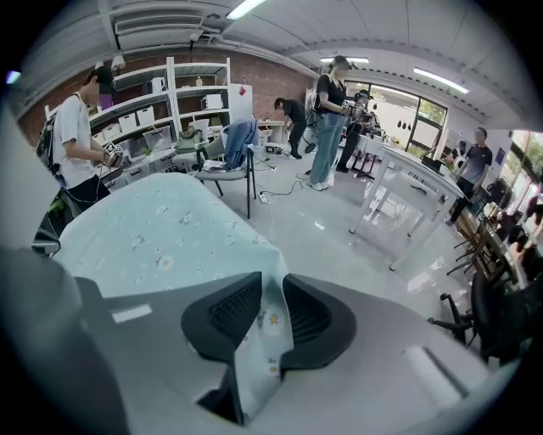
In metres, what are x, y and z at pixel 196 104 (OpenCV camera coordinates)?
(-1.432, -2.098, 1.832)

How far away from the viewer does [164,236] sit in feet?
0.481

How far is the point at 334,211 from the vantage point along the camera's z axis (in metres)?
1.327

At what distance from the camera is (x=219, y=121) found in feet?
6.918

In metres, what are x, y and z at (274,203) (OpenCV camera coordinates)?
(0.045, -0.107, 1.399)

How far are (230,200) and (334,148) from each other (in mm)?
1359

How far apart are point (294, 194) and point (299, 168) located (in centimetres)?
91.5

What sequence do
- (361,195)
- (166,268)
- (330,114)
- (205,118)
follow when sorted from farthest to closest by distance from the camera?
1. (205,118)
2. (361,195)
3. (330,114)
4. (166,268)

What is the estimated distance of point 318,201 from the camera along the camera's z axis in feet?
4.742

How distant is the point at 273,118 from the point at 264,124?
0.959 metres

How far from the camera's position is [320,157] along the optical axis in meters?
1.376

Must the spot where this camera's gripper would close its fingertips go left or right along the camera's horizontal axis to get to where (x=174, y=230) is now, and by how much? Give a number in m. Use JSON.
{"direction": "left", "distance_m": 0.128}

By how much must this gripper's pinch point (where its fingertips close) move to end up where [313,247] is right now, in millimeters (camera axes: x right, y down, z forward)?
(350, 221, 865)

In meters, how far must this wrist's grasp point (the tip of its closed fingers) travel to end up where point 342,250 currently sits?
1.058

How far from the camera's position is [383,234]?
106.6cm

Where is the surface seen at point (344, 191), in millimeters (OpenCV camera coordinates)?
(1059, -307, 1660)

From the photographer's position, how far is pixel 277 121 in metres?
3.420

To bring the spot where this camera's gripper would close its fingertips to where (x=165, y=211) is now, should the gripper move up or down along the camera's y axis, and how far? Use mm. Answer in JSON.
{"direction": "up", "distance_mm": 55}

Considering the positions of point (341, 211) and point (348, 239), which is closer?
point (348, 239)

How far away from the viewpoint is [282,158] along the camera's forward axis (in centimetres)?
264.5

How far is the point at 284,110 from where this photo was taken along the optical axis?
6.743ft

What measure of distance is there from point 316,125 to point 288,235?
1263 mm

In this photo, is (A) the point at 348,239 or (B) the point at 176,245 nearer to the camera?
(B) the point at 176,245

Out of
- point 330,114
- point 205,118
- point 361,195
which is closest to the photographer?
point 330,114

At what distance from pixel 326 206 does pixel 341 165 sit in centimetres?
141.9

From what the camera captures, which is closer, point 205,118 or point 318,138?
point 318,138

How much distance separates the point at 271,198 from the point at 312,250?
30.23 inches
